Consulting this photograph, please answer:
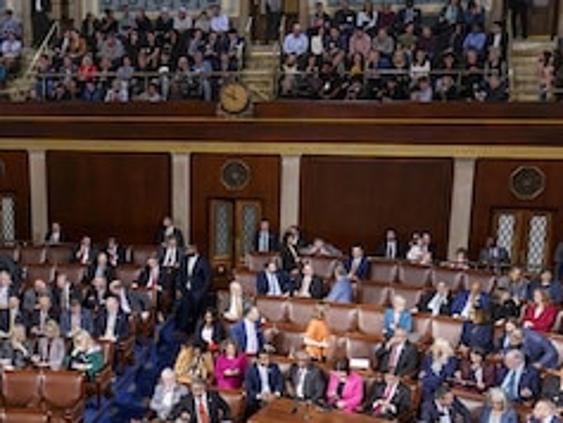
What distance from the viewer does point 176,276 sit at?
1560 cm

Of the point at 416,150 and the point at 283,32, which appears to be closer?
the point at 416,150

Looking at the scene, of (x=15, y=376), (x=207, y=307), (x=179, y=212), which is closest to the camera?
(x=15, y=376)

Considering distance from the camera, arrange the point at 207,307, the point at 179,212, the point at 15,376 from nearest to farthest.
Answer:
1. the point at 15,376
2. the point at 207,307
3. the point at 179,212

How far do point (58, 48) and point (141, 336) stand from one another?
927 centimetres

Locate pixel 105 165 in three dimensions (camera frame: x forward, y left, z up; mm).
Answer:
(18399, 3320, 874)

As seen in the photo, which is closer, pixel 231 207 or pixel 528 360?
pixel 528 360

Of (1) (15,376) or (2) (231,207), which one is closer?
(1) (15,376)

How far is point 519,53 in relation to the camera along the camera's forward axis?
762 inches

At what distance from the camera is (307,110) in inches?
675

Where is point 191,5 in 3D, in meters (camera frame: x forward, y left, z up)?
(21.49, 1.98, 4.37)

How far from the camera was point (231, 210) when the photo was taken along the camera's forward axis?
1824 cm

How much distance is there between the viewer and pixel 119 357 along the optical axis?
12.8 meters

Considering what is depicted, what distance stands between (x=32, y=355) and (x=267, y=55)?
9914mm

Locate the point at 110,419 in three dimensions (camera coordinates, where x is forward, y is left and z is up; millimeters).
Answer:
(11720, 2090, -2544)

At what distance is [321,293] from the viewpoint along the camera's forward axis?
14.9 meters

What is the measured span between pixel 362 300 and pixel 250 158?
439 centimetres

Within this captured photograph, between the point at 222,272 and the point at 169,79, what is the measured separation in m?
3.63

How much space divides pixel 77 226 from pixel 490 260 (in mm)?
7656

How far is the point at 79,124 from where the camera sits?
715 inches

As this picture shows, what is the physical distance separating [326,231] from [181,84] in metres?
3.70

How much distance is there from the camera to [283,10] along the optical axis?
21.2 meters

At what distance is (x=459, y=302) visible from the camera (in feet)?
45.3
